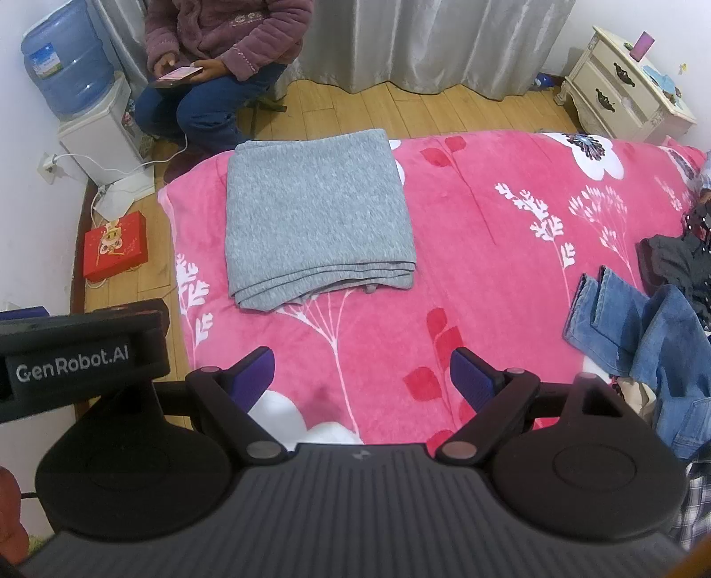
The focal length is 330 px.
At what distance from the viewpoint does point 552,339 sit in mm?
440

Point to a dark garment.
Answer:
(676,262)

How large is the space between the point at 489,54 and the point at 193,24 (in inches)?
45.61

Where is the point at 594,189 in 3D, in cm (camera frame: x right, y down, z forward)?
(48.2, -18.0, 54.5)

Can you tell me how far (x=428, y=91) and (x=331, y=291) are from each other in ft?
3.973

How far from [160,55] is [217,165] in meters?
0.569

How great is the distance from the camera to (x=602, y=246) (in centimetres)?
50.0

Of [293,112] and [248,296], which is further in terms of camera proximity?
[293,112]

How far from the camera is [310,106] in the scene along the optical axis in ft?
3.925

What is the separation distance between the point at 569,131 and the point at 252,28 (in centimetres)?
147.2

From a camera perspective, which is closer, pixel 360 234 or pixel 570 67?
pixel 360 234

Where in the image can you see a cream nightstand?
(622, 89)

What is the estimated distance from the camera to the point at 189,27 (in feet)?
1.957

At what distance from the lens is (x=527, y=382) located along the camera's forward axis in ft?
0.262

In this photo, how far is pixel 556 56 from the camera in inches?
47.05

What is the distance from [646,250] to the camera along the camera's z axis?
500 millimetres

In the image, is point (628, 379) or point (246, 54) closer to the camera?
point (628, 379)

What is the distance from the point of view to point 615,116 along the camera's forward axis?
1013 millimetres

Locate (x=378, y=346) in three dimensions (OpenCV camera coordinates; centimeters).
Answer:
(2.2, 8.8, 41.5)
